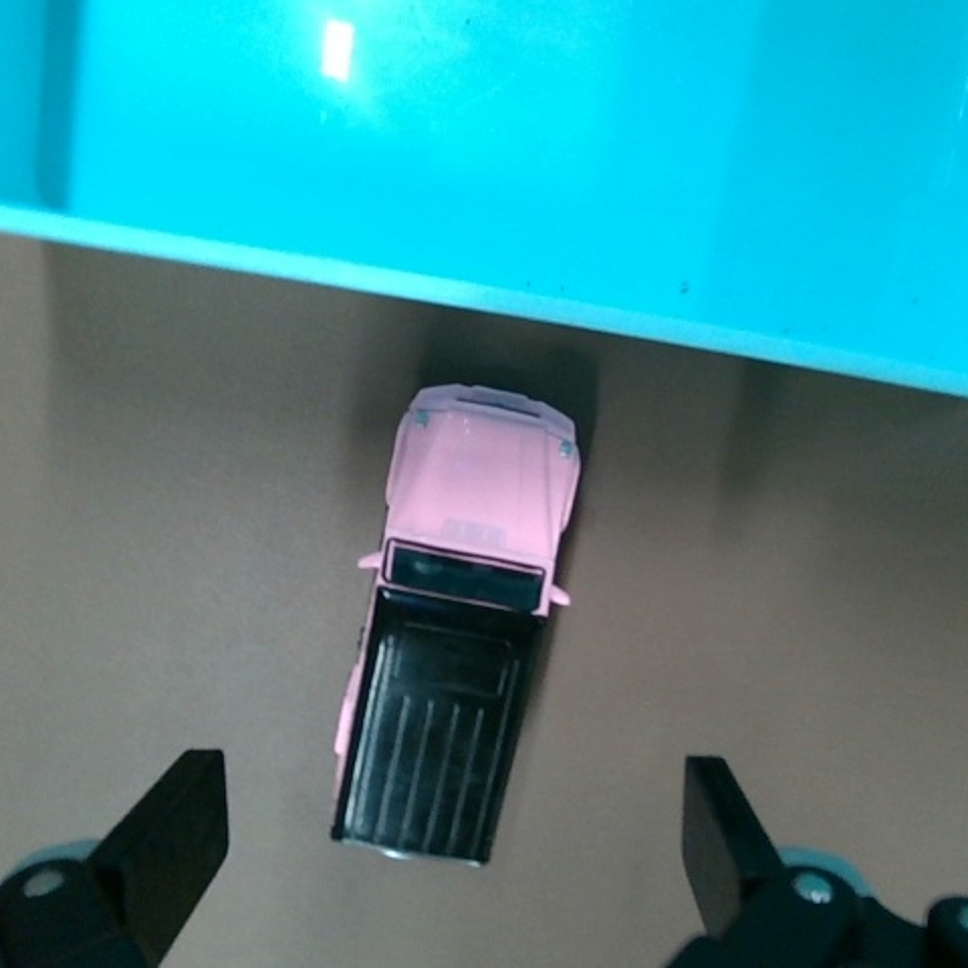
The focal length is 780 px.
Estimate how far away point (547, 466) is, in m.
0.211
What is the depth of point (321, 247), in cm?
22.2
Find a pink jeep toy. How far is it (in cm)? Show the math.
Pixel: (482, 478)
Opposite edges: (427, 854), (489, 390)
Apparent size = √((489 - 427)² + (854 - 390)²) = 468 px
Actual size ≈ 12.7 cm
Depth = focal length × actual size / apparent size = 780 × 12.7 / 468 = 21.2 cm
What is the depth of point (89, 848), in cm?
24.9
